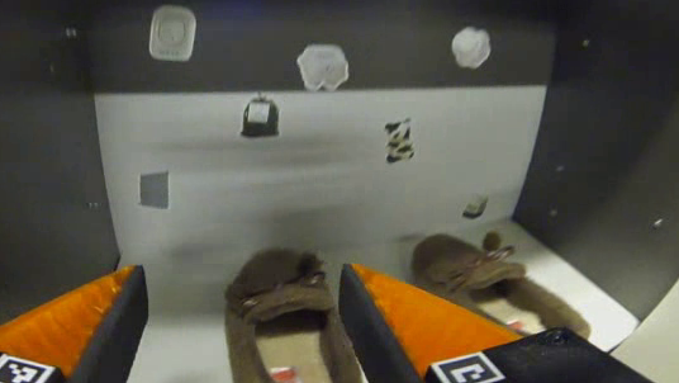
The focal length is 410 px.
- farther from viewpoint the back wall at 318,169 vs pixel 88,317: The back wall at 318,169.
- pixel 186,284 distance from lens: 38.2 centimeters.
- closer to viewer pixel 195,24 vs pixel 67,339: Pixel 67,339.
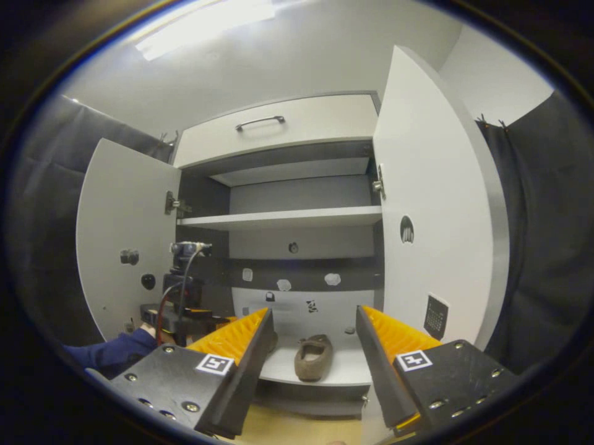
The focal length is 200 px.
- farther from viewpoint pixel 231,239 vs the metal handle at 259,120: Pixel 231,239.
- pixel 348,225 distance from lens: 53.6 centimeters.
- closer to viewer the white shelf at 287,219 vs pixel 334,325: The white shelf at 287,219.
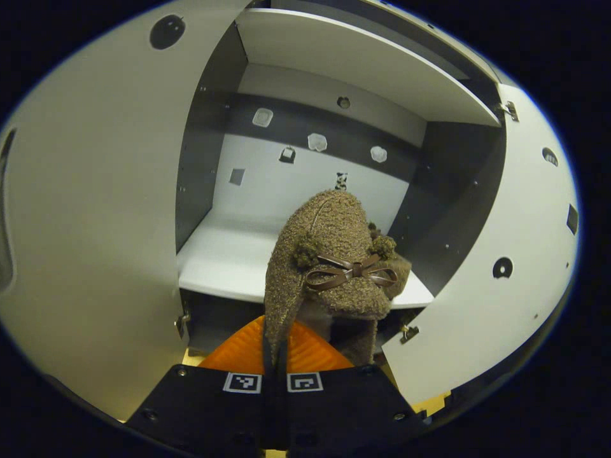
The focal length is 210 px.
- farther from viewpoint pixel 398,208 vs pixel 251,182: Pixel 398,208.
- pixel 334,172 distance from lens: 45.5 centimeters.
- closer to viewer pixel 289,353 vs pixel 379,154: Pixel 289,353.
